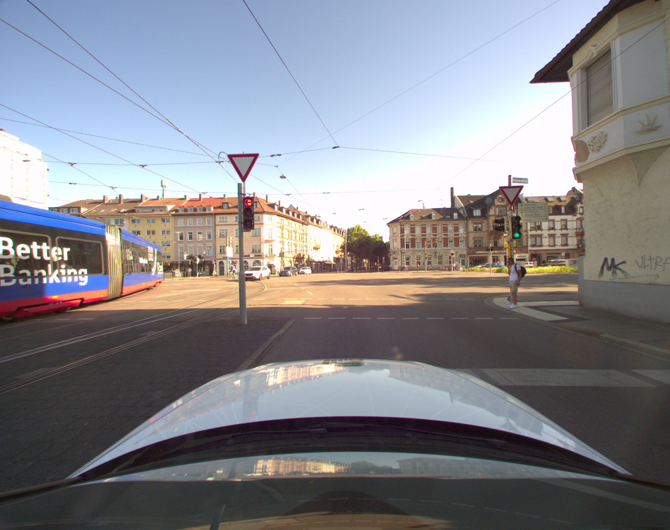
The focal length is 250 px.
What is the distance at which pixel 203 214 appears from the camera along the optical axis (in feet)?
189

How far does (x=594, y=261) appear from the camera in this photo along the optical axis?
23.9ft

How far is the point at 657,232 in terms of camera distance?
580 cm

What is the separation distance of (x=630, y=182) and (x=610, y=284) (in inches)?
102

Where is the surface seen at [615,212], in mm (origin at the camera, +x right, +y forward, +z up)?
(7349, 6684, 1353)

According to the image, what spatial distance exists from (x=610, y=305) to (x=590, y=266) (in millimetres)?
1187

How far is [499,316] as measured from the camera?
717cm

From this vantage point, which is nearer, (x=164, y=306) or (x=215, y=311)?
(x=215, y=311)

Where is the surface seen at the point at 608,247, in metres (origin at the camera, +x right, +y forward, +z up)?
(7.37, 6.87, 0.44)

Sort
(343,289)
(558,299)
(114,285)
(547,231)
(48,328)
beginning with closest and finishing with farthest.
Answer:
1. (48,328)
2. (558,299)
3. (114,285)
4. (343,289)
5. (547,231)

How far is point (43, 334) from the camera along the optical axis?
5.58 m

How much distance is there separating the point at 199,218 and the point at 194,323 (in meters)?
60.6

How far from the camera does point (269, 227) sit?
192 ft

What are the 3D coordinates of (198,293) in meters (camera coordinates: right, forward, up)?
(-7.93, 14.06, -1.67)

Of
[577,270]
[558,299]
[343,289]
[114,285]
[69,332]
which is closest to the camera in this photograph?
[69,332]

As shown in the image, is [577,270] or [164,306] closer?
[577,270]

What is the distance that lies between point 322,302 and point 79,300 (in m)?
8.49

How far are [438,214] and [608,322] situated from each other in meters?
57.9

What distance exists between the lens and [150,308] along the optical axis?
909 cm

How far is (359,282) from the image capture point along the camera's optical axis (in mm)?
19231

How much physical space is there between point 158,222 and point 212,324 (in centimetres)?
6624

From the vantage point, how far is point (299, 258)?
235 ft

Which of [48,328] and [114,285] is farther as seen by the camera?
[114,285]
